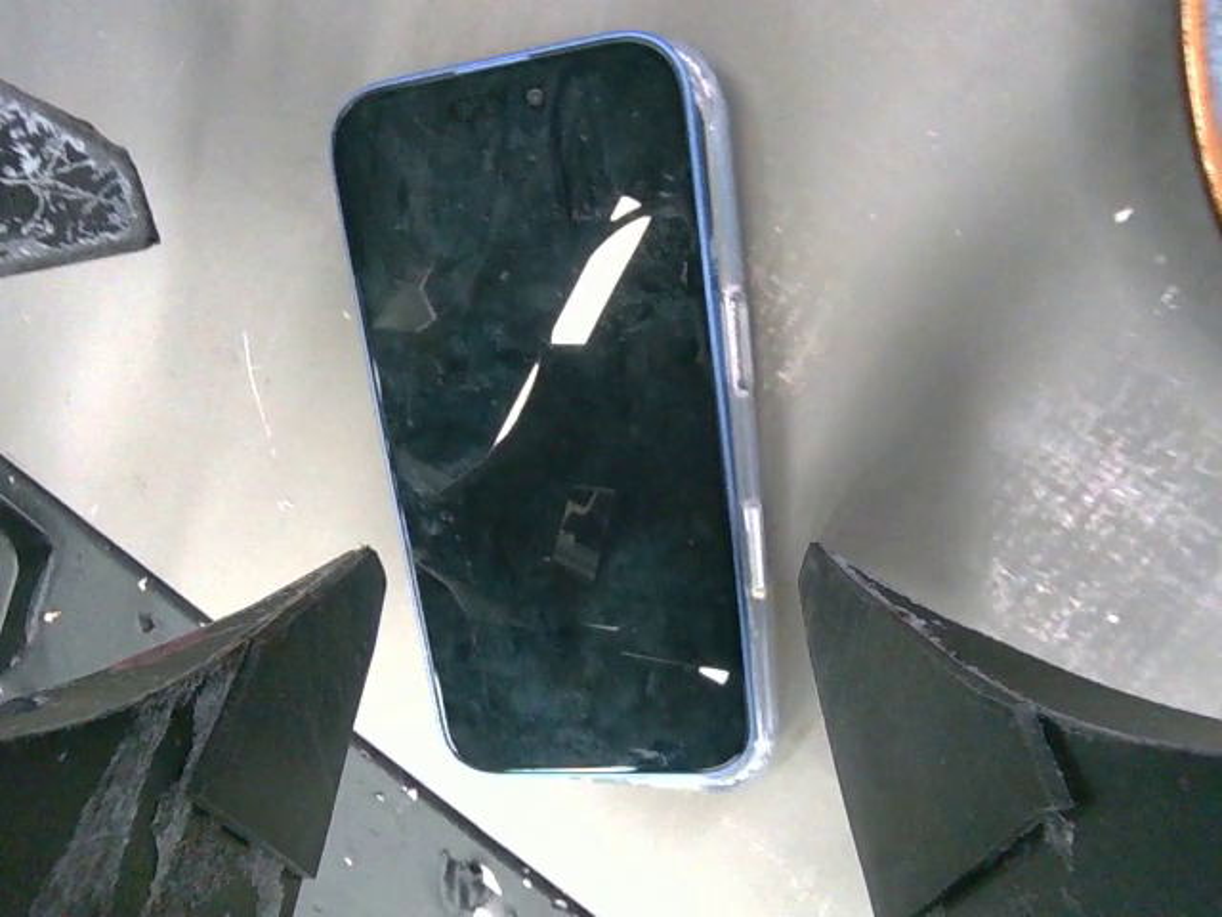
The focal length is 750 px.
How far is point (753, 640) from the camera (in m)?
0.147
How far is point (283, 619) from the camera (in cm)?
10.4
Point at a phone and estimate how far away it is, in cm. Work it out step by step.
Position in the image: (541, 224)
Opposite edges: (520, 53), (600, 777)
Apparent size = √((600 − 520)² + (777 − 53)²) = 728 px
Real size ≈ 14.5 cm
Depth = focal length × real size / apparent size = 750 × 14.5 / 728 = 14.9 cm
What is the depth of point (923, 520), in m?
0.145
